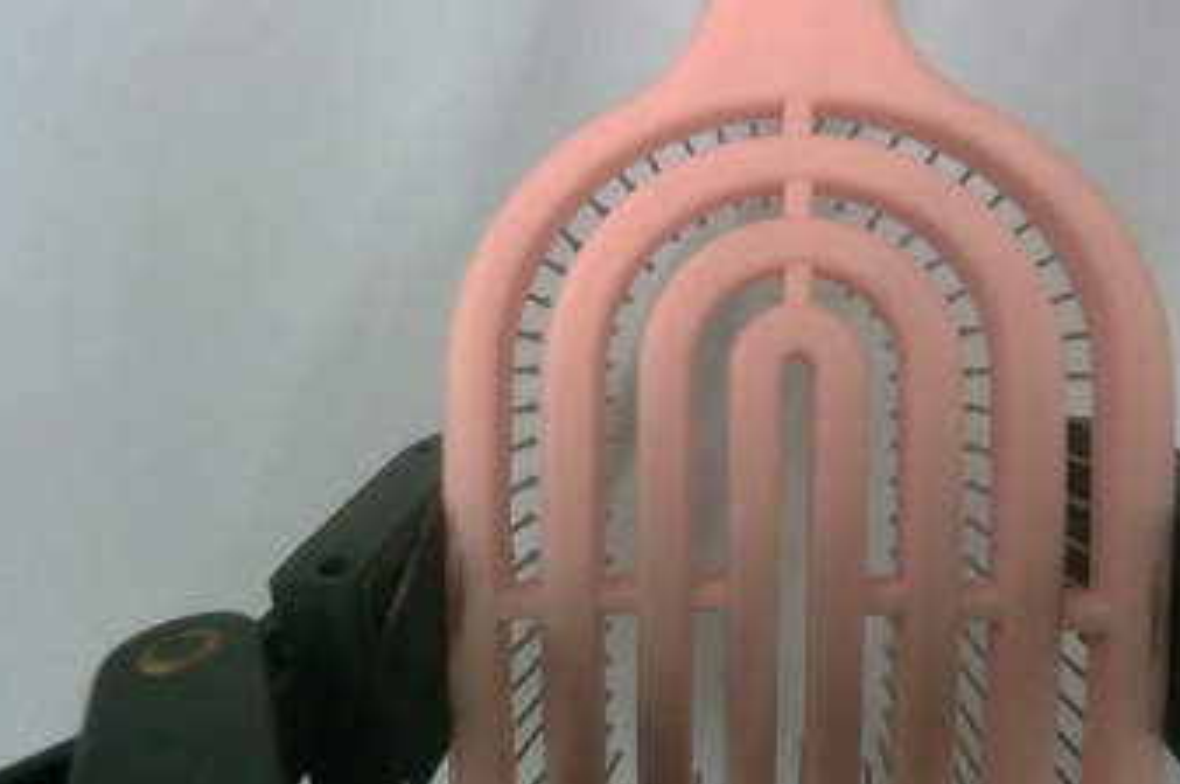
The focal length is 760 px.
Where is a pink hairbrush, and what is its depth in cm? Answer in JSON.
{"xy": [810, 218], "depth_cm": 7.6}
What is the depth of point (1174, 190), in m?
0.148
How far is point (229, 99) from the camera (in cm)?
14.4
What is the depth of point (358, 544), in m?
0.070
